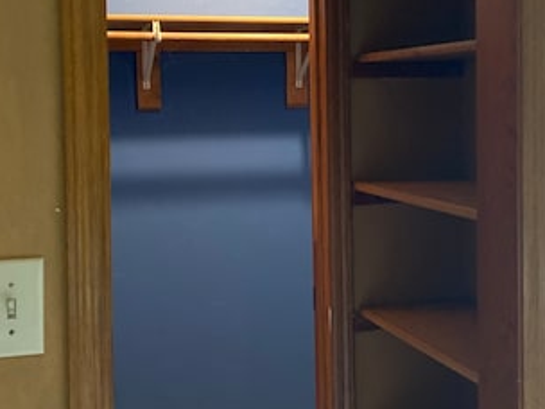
nearer the camera, the white light switch plate or the wooden shelf located at (427, 194)	white light switch plate
estimated 3D distance, the wooden shelf located at (427, 194) to the white light switch plate located at (11, 307) (metres)	0.88
